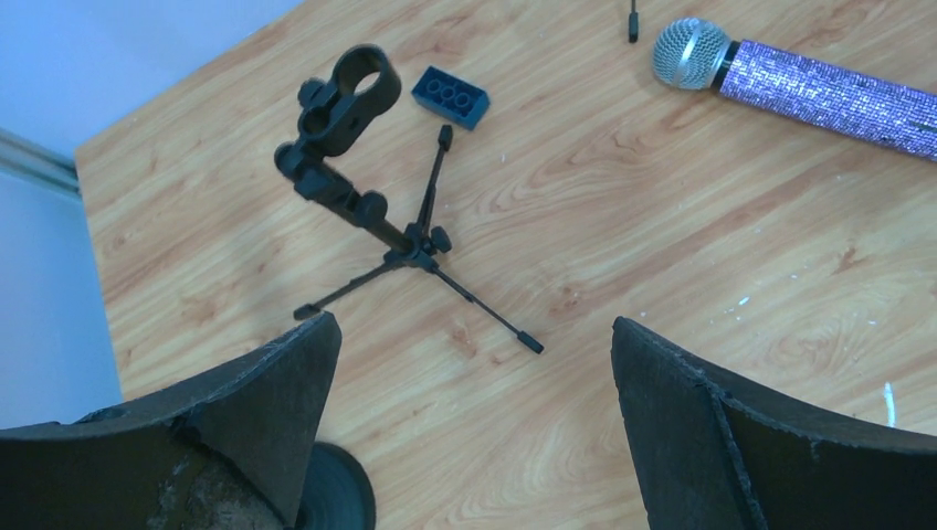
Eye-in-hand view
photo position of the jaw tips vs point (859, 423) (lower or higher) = Higher.
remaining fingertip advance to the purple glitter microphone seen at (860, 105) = 0.210 m.
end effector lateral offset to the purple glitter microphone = Right: 0.262 m.
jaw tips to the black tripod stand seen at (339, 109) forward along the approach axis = 0.119 m.
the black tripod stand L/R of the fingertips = Left.
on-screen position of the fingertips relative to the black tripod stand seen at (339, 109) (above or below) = Below.
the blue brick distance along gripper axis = 0.312 m.
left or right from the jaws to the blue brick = Left.
